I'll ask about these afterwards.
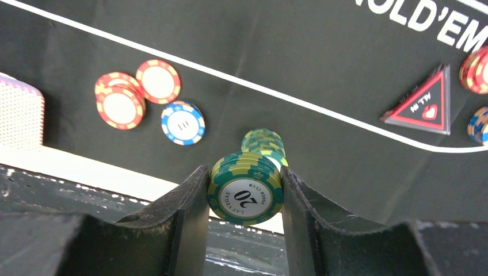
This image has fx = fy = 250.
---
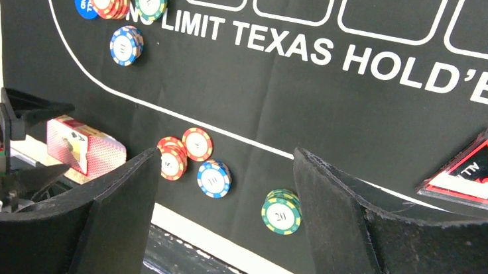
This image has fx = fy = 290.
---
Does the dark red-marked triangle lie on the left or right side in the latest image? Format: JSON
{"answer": "right"}
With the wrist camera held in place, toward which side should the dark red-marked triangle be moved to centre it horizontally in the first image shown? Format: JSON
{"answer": "left"}
